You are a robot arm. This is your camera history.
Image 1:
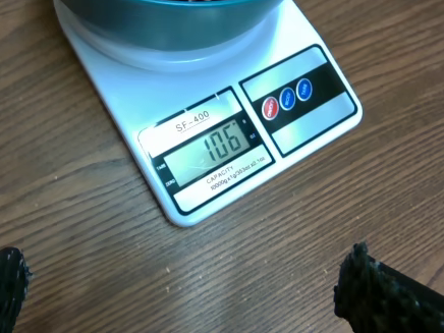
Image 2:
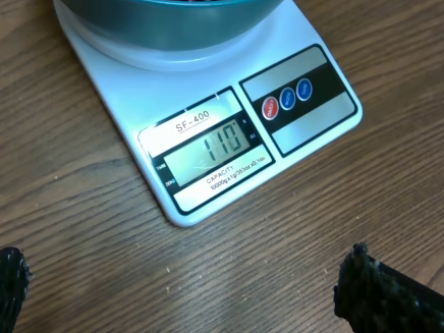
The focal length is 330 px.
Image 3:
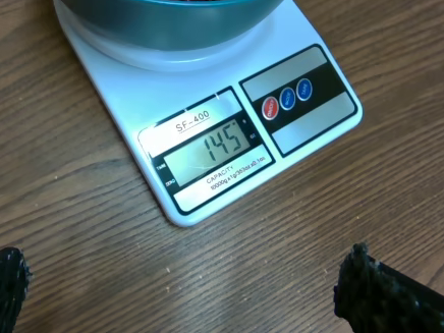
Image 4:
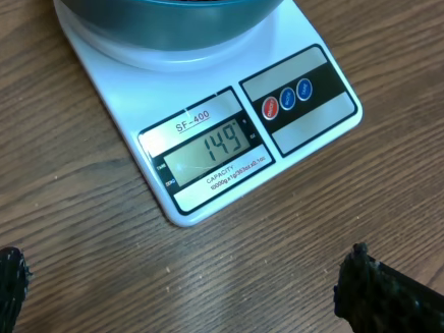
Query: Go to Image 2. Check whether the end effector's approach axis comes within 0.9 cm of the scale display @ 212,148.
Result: No
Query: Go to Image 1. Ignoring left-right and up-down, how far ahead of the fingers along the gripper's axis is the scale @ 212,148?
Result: 11.0 cm
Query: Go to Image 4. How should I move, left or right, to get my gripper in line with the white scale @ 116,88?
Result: Left
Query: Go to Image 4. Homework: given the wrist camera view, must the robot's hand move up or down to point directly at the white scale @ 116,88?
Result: Up
